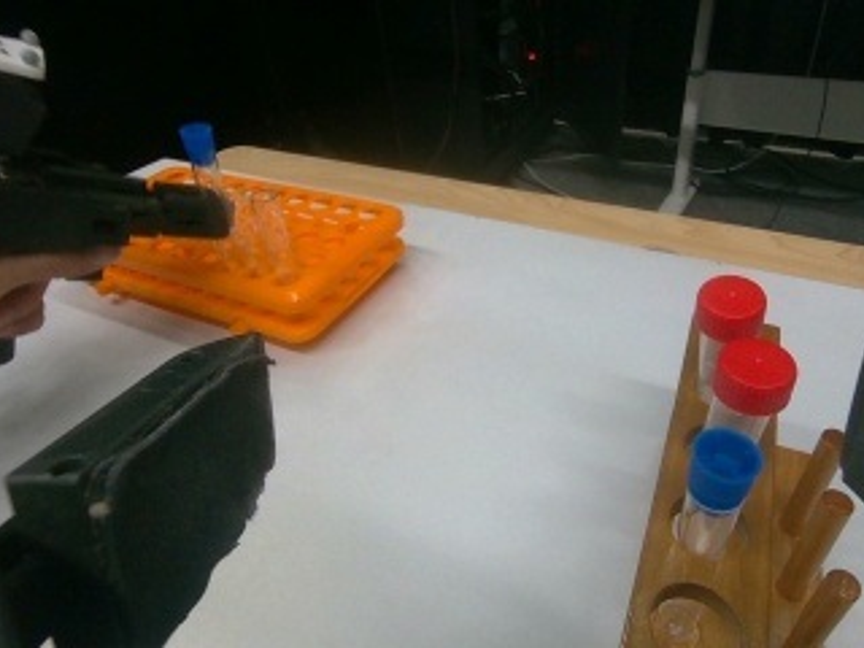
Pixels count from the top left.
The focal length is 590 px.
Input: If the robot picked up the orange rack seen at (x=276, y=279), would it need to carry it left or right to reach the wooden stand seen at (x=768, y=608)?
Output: Right
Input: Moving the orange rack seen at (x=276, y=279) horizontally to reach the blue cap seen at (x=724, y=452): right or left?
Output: Right
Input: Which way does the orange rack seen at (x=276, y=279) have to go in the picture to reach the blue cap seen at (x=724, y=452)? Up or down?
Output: Down
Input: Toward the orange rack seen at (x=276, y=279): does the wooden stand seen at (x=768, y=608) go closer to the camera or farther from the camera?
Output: Farther
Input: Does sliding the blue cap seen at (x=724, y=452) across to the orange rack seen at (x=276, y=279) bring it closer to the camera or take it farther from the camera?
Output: Farther
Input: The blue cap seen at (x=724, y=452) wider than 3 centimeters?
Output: No
